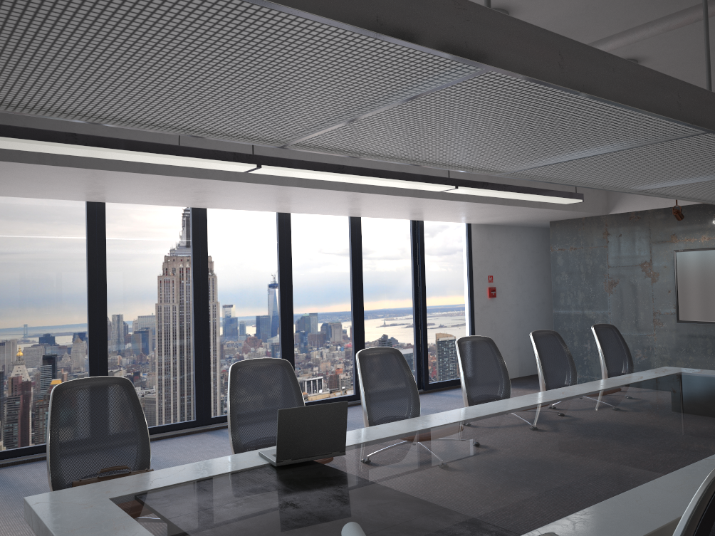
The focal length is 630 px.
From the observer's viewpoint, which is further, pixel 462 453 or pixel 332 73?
pixel 462 453

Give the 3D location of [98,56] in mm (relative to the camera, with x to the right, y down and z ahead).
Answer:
(-787, -643, 1919)

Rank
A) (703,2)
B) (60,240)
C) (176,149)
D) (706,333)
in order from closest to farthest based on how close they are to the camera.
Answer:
(703,2)
(176,149)
(60,240)
(706,333)

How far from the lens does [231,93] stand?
7.60ft

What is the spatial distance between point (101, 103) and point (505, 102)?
62.0 inches

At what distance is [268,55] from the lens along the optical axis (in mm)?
1948

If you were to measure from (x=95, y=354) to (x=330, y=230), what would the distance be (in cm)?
336

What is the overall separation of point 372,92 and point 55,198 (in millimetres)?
4792

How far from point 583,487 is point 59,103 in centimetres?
255

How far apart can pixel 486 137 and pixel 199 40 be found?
1700 mm

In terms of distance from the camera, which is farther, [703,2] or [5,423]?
[5,423]

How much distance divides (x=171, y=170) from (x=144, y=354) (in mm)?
2599

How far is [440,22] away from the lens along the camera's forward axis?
1.91m

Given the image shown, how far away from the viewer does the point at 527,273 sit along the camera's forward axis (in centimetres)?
1091

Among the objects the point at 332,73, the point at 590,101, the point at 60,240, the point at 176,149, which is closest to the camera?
the point at 332,73

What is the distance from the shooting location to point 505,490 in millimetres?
2573

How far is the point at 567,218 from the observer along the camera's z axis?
950 centimetres

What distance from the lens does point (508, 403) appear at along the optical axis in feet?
14.4

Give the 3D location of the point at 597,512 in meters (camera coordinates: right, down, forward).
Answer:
(0.87, 0.88, 2.28)

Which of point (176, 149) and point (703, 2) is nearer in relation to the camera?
point (703, 2)

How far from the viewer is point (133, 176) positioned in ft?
16.7

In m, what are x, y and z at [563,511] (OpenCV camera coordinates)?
(0.76, 0.89, 2.32)

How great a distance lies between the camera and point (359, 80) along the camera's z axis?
2.21 meters
